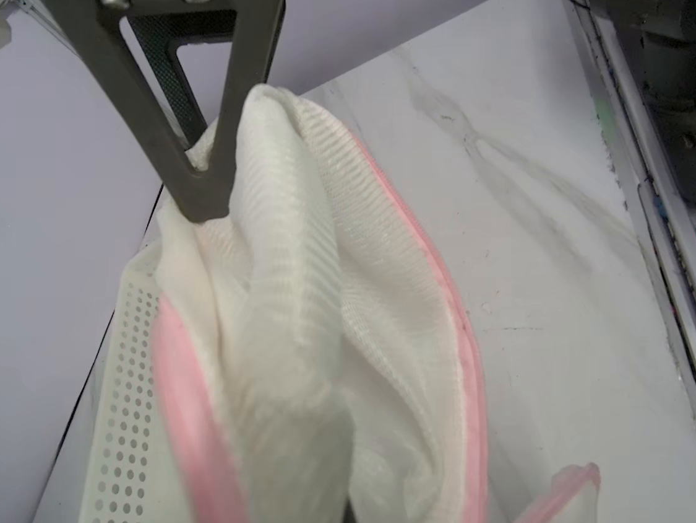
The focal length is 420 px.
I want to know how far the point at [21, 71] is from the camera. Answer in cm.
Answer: 59.4 centimeters
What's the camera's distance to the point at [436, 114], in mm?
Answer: 504 millimeters
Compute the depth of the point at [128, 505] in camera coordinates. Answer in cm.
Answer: 41.9 centimeters
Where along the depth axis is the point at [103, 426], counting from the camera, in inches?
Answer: 16.9 inches
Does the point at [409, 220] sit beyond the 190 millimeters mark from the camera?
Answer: Nope
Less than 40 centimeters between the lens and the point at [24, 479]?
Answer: Nope
